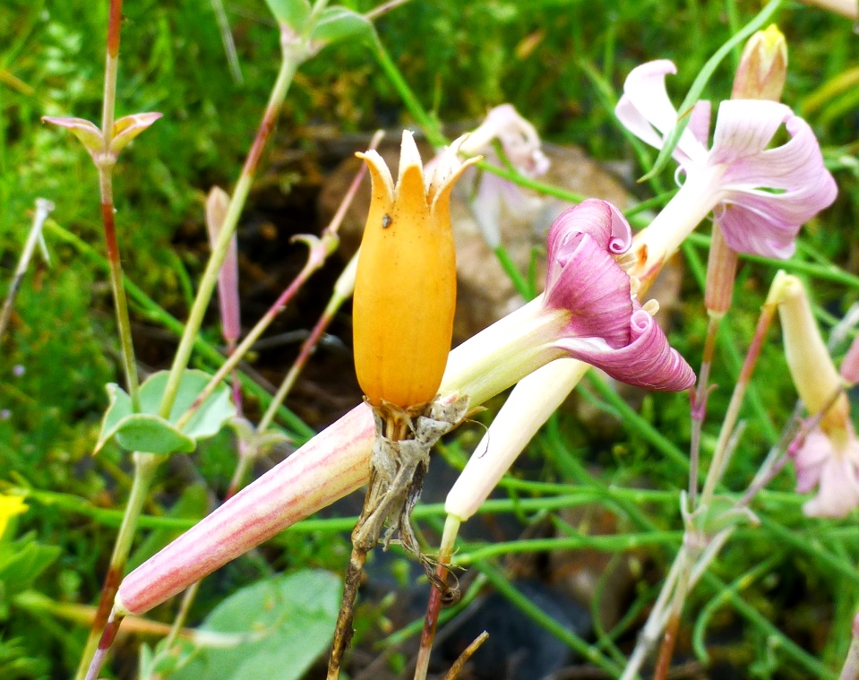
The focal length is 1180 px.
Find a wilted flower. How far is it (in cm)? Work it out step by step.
Pixel: (471, 371)
Edge pixels: (117, 599), (628, 281)
Span in the image = sqrt((628 - 117)^2 + (599 - 281)^2) = 602 px
Actual span: about 4.3 cm
Distance from the camera = focal length * actual span / span in the image = 1180 * 4.3 / 602 = 8.4 cm
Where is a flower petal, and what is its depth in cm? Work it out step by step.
Pixel: (590, 273)
Edge pixels: (581, 203), (608, 345)
Span in the image = sqrt((608 - 581)^2 + (345 - 203)^2) = 145 px
Actual span: about 1.0 cm
Distance from the camera = focal length * actual span / span in the image = 1180 * 1.0 / 145 = 8.1 cm
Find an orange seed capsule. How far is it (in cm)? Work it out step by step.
Pixel: (406, 279)
Edge pixels: (398, 405), (411, 133)
Span in the image = sqrt((411 - 398)^2 + (405 - 133)^2) = 272 px
Actual span: about 1.8 cm
Distance from the camera = focal length * actual span / span in the image = 1180 * 1.8 / 272 = 7.8 cm
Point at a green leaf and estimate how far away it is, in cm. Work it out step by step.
Pixel: (159, 427)
Edge pixels: (102, 427), (231, 402)
Span in the image = sqrt((231 - 102)^2 + (427 - 402)^2) = 131 px
Actual span: about 1.3 cm
Distance from the camera = focal length * actual span / span in the image = 1180 * 1.3 / 131 = 11.7 cm
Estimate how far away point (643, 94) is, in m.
0.11
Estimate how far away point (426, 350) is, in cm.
7.7
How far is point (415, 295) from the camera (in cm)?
7.7
